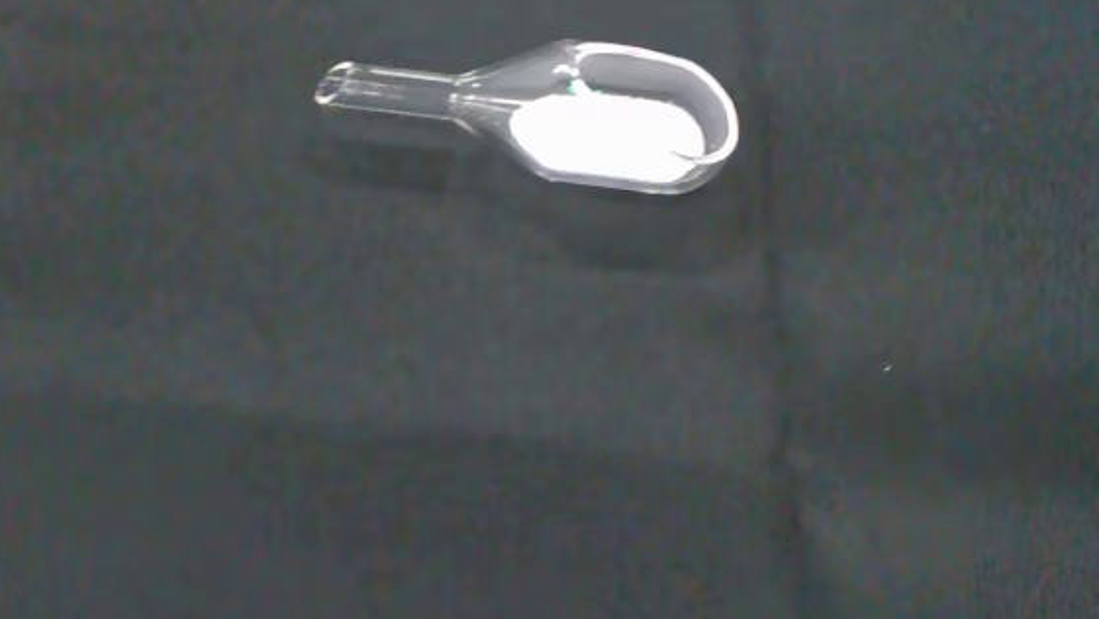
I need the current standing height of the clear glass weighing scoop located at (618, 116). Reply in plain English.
It's 0.021 m tall.
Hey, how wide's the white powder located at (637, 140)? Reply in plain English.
Best guess: 0.021 m.
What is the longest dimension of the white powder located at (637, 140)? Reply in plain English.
0.050 m.
